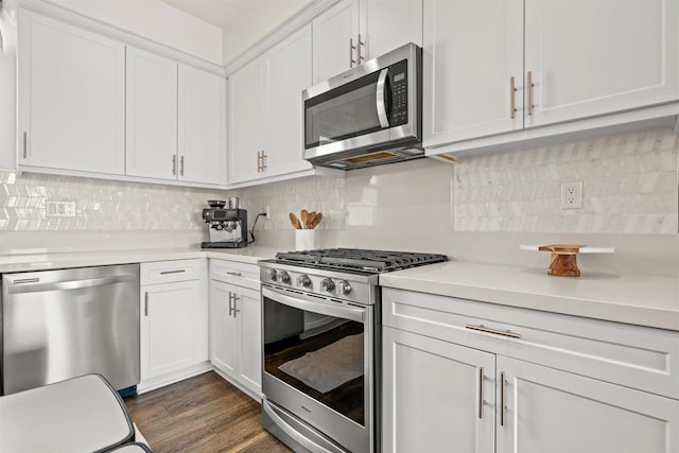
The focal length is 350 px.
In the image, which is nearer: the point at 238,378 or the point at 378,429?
the point at 378,429

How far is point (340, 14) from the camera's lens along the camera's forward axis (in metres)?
1.97

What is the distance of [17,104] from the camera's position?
6.77 feet

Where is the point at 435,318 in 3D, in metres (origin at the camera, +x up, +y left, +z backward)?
(-0.32, -0.34, -1.22)

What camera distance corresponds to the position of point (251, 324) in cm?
209

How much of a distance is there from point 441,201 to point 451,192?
0.23 ft

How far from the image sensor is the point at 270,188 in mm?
3006

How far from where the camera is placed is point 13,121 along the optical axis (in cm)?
225

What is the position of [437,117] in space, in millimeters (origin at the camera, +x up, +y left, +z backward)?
(498, -447, -1580)

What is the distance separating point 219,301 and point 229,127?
1.50 metres

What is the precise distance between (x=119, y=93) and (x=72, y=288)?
4.49ft

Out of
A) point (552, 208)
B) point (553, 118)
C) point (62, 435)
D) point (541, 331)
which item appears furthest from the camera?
point (552, 208)

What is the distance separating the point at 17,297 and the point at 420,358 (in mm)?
2020

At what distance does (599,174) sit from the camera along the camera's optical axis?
1401 mm

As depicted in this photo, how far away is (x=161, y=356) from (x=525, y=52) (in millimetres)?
2615

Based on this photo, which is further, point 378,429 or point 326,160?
point 326,160

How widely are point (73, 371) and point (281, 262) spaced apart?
1368 millimetres

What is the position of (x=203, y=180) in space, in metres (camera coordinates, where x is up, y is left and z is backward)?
(0.38, 1.13, -2.88)

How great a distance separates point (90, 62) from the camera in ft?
7.57

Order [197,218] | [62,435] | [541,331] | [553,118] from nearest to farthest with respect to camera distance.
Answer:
[62,435] → [541,331] → [553,118] → [197,218]

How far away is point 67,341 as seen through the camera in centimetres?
194

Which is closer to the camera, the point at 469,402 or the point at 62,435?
the point at 62,435

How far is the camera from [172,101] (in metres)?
2.70
